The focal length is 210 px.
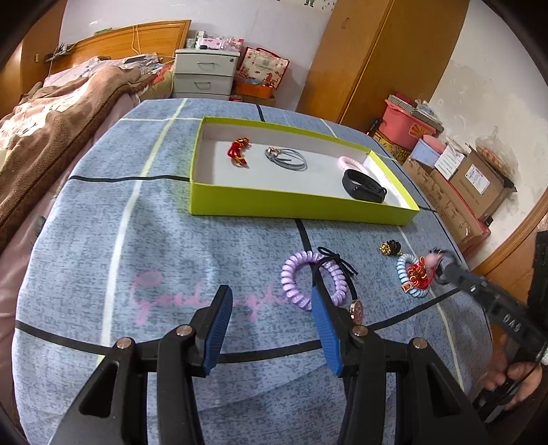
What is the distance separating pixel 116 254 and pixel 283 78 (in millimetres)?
1859

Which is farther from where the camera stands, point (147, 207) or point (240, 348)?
point (147, 207)

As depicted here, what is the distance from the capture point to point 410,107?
2.440 ft

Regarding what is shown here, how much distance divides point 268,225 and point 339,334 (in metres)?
0.12

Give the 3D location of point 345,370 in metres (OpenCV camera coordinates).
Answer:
(0.027, 0.049, 0.061)

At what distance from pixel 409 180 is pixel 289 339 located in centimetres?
42.1

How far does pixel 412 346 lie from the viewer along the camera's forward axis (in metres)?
0.06

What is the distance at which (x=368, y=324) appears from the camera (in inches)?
5.71

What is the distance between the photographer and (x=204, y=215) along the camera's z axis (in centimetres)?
17.2

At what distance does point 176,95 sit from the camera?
1019 millimetres

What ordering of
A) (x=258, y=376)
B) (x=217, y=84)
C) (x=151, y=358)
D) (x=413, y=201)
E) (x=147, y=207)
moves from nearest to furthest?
(x=151, y=358) → (x=258, y=376) → (x=147, y=207) → (x=413, y=201) → (x=217, y=84)

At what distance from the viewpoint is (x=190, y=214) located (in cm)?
16.7

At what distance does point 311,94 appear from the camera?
132.9 cm

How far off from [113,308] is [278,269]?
124 mm

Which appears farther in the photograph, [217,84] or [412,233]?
[217,84]

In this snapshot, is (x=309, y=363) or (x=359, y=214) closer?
(x=309, y=363)

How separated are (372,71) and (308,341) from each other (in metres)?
1.23

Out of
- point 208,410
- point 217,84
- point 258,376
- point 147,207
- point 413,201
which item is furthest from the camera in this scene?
point 217,84

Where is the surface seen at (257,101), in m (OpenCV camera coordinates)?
(-0.105, -1.025, 1.377)

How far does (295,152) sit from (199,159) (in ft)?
0.44

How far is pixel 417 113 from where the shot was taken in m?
0.75

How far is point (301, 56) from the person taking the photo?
4.110 ft

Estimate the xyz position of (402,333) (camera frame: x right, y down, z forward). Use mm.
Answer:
(116, 86, 144)
